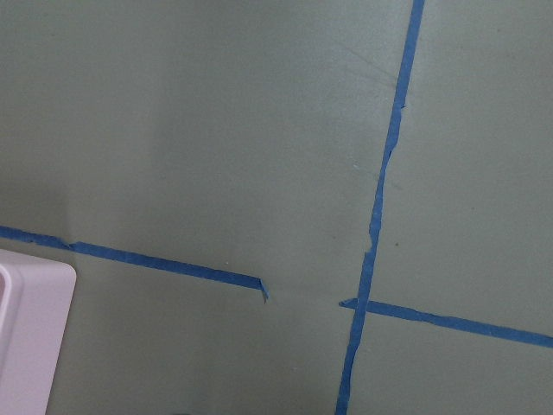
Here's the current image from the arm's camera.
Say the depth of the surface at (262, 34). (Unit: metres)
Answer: 0.369 m
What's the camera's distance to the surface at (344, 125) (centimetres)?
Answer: 36.1 cm
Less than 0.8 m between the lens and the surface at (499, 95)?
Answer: yes
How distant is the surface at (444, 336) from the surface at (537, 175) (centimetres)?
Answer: 16.4 cm
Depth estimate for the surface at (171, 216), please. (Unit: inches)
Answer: 14.1 in
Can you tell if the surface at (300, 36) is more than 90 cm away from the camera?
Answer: no
